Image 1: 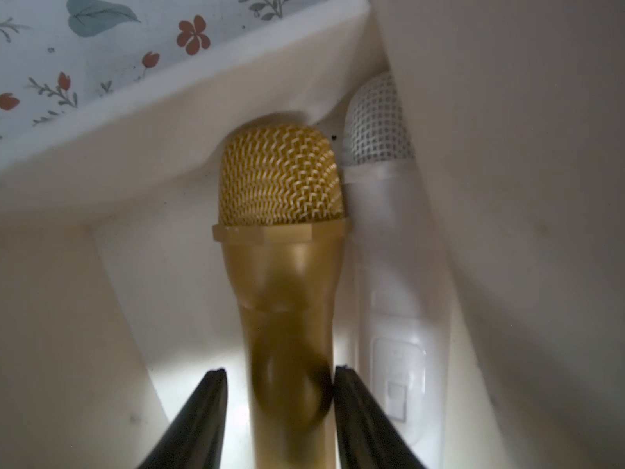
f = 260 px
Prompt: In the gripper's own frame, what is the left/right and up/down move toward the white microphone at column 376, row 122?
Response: 3.1cm right, 8.0cm up.

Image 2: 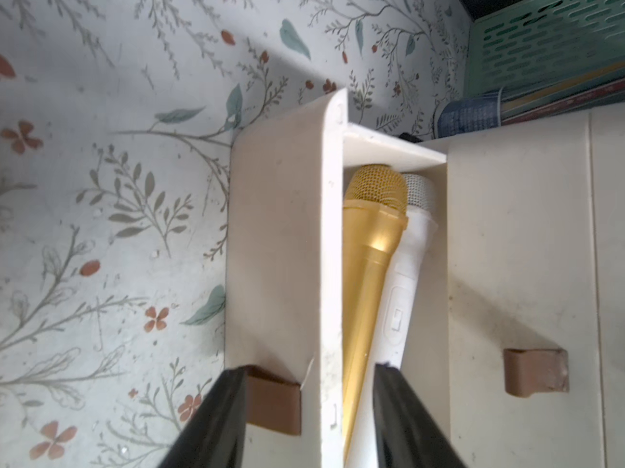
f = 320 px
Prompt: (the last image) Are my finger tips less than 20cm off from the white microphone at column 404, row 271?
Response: Yes.

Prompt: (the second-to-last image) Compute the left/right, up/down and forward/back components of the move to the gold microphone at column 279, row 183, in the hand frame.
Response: 0.1cm right, 6.5cm up, 1.5cm forward.

